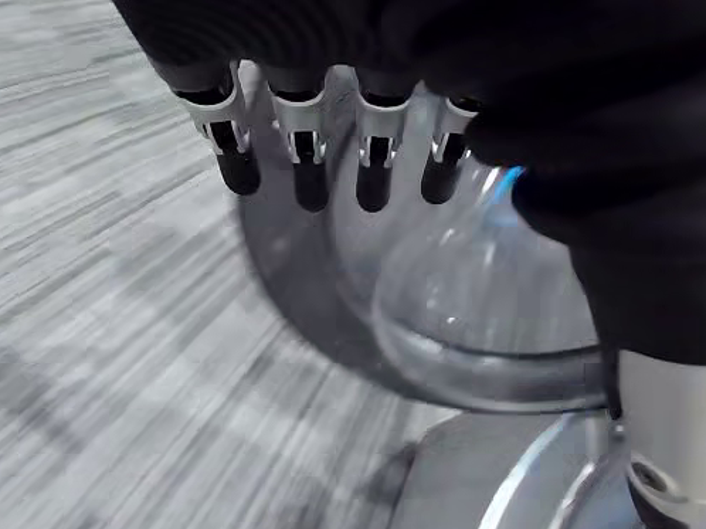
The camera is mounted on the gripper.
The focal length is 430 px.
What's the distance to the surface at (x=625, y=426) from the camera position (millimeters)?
I'd estimate 101 mm.
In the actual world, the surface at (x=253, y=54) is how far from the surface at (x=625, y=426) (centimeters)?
About 12.1 cm.
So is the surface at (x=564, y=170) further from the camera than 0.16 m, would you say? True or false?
false
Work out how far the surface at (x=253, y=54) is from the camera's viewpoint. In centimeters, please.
About 8.9 cm.
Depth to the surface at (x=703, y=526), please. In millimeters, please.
Depth: 105 mm.
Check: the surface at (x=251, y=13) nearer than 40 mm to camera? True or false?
false
